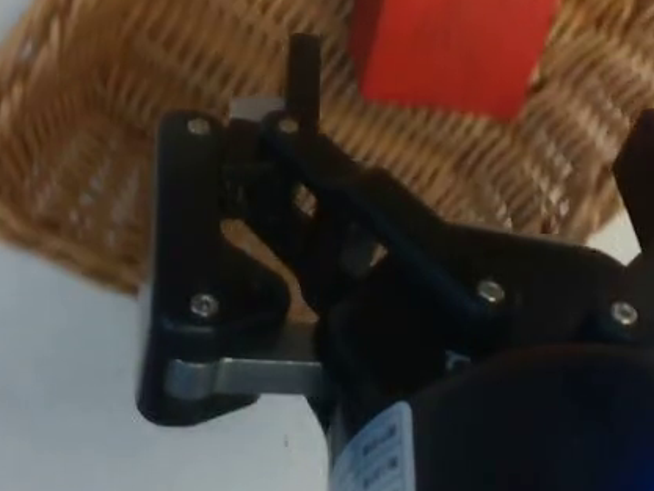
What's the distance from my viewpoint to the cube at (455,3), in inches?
It's roughly 10 inches from the lens.
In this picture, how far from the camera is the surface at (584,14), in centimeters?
Looks like 33 centimeters.
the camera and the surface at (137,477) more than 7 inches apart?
yes
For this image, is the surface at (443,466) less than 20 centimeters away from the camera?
yes
